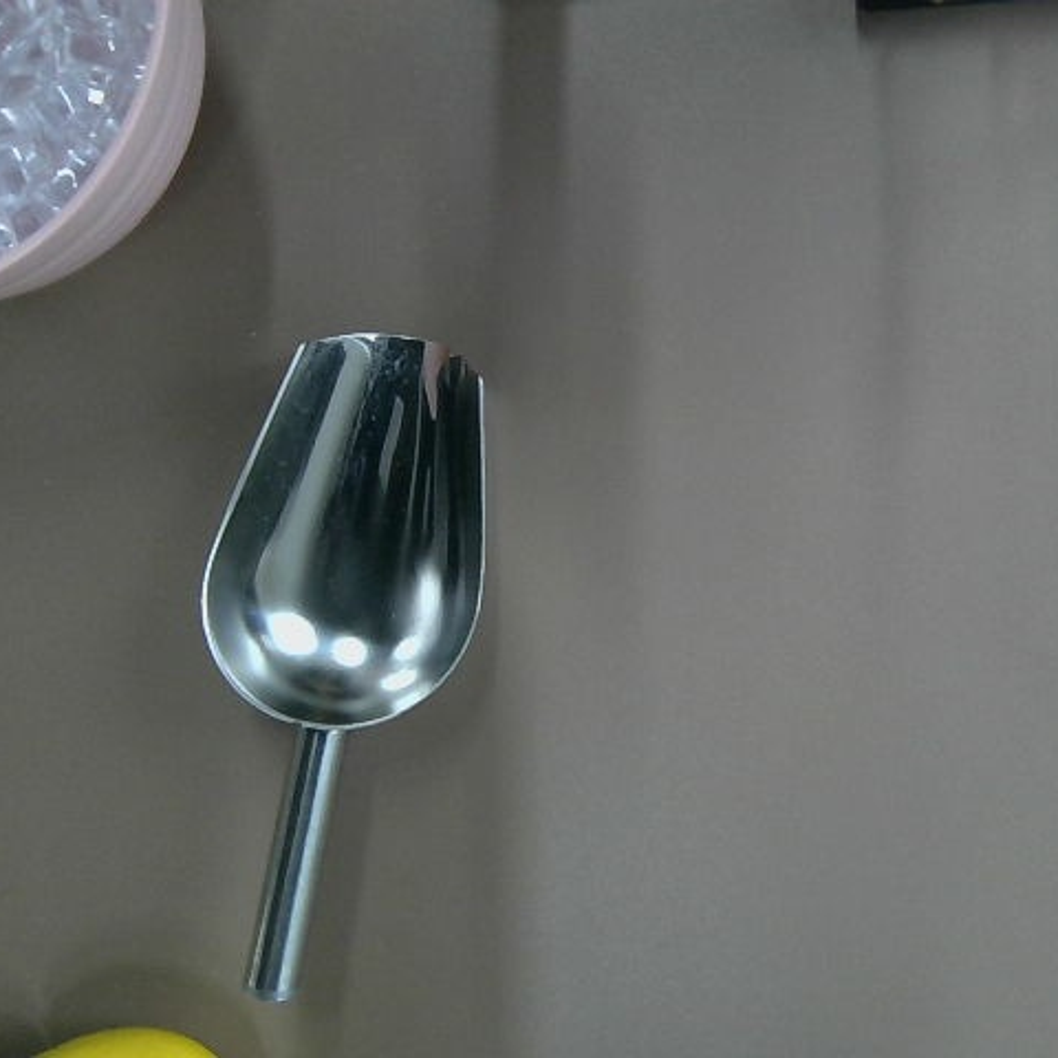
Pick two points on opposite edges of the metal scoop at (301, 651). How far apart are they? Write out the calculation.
Physical span: about 8.3 cm
Opposite edges: (201, 611), (419, 700)
Apparent span = sqrt((419 - 201)^2 + (700 - 611)^2) = 235 px
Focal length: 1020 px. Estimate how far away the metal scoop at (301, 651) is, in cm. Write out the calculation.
Depth = focal length * physical span / apparent span = 1020 * 8.3 / 235 = 36.0 cm
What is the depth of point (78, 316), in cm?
39.6
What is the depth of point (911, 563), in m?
0.401
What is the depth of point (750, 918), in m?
0.406
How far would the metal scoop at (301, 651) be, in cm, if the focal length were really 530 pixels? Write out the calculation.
Depth = focal length * physical span / apparent span = 530 * 8.3 / 235 = 18.7 cm
